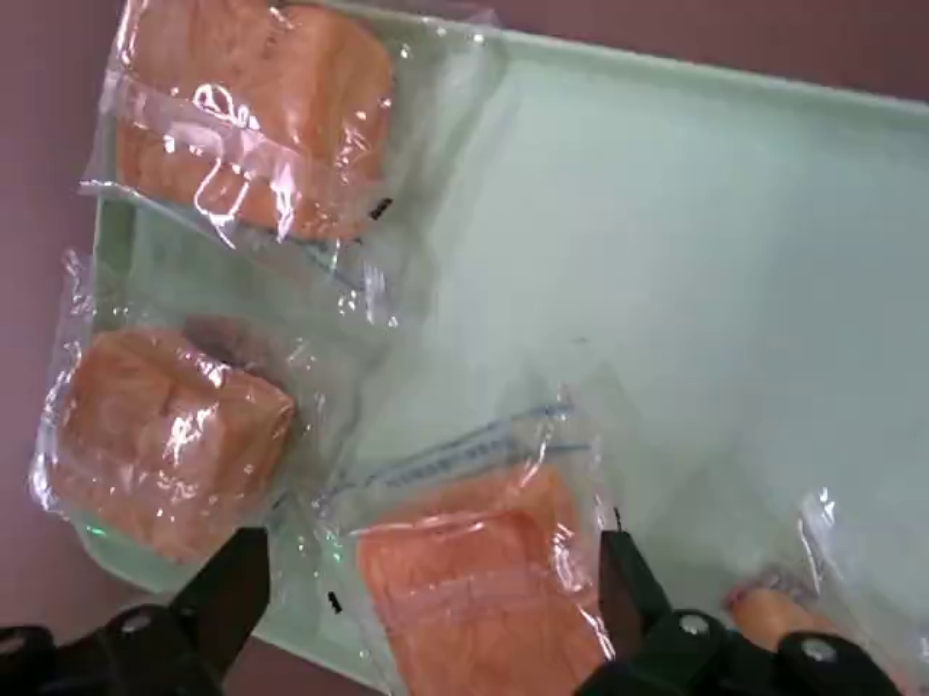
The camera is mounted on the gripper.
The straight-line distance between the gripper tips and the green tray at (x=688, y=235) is 13.2 centimeters.
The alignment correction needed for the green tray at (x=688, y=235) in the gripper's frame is 8.5 centimeters to the right and 8.7 centimeters up.
